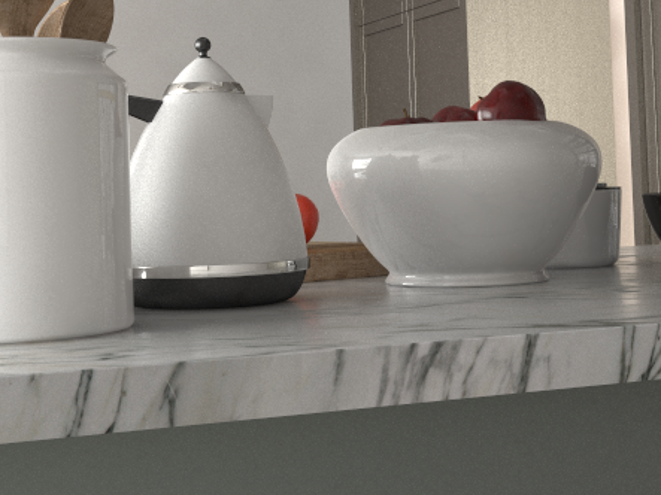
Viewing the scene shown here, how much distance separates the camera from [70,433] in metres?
0.76

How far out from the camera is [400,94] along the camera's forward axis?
16.8 ft

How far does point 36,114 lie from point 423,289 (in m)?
0.47

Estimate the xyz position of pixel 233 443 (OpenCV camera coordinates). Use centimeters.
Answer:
(-6, 13, 89)

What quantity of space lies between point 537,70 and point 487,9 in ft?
0.94

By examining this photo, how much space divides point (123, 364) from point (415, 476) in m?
0.26

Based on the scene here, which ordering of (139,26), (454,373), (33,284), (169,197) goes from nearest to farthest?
(454,373) < (33,284) < (169,197) < (139,26)

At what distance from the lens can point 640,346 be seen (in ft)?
2.93

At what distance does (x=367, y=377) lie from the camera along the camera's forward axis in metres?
0.82

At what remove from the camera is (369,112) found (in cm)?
542

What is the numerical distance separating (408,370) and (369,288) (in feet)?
1.49

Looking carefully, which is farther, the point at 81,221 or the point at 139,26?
the point at 139,26

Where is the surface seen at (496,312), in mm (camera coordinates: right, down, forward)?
(125, 48, 1011)

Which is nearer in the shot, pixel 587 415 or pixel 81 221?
pixel 81 221

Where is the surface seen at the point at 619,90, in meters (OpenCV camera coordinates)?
(1.06, -0.58, 4.82)

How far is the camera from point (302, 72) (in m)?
6.50

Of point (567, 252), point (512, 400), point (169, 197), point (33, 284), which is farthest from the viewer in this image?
point (567, 252)

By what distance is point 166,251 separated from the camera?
3.59 feet

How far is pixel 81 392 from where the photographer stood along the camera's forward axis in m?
0.76

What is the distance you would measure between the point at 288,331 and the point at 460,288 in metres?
0.36

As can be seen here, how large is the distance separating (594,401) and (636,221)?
2755 millimetres

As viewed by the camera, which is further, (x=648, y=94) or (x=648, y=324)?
(x=648, y=94)

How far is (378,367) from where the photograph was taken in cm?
82
